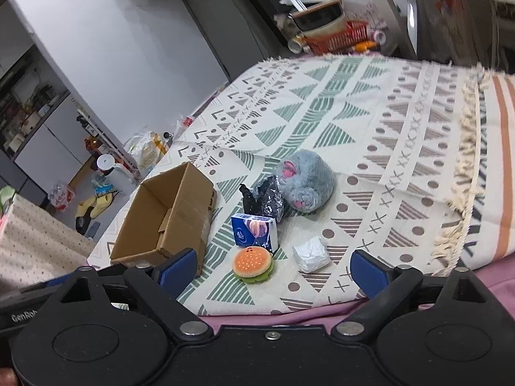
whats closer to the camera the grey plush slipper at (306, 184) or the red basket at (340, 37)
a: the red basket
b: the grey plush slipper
b
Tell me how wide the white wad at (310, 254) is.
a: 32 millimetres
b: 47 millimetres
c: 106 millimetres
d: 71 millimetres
b
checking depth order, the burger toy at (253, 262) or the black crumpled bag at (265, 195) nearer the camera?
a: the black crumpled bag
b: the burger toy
b
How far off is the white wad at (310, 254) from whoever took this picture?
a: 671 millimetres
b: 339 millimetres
b
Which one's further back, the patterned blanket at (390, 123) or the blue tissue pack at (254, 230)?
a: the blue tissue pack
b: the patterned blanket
b
